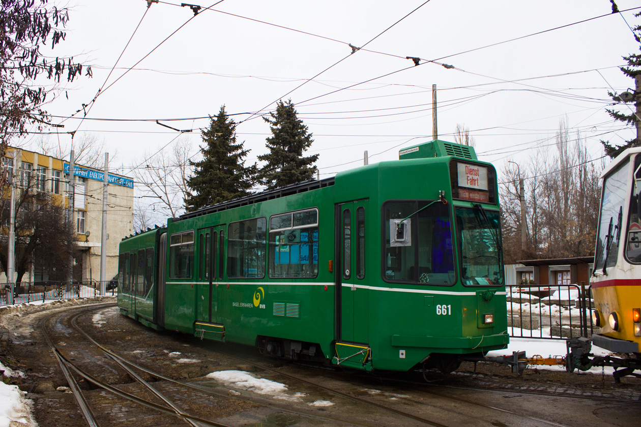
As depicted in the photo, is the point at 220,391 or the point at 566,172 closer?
the point at 220,391

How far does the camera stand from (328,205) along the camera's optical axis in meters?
8.01

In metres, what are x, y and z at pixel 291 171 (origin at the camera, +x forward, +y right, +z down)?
(27.81, -1.61, -2.33)

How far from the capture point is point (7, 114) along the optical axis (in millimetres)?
9961

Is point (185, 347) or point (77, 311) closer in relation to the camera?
point (185, 347)

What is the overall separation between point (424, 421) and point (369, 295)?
6.49 ft

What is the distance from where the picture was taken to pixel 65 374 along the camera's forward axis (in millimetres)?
8578

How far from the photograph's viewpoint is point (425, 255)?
22.8 feet

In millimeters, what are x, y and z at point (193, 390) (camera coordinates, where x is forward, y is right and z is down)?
(7391, -1859, 2579)

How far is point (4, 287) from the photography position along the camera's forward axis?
1091 inches

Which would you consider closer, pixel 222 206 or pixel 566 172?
pixel 222 206

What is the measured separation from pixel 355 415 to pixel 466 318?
6.66 feet

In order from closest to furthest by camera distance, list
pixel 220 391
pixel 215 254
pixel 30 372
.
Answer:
pixel 220 391, pixel 30 372, pixel 215 254

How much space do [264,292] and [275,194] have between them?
1850 mm

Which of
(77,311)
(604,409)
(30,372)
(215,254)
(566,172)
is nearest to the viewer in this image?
(604,409)

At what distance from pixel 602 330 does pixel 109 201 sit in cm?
5407

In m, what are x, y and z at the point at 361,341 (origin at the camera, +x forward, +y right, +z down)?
(7.21, 0.58, 1.82)

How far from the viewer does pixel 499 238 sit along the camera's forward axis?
7.44 meters

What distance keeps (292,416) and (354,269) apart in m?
2.33

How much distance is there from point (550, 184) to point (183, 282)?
128 feet

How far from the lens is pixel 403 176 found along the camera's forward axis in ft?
23.7

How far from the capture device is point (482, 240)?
285 inches

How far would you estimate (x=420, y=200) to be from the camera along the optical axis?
23.4 ft
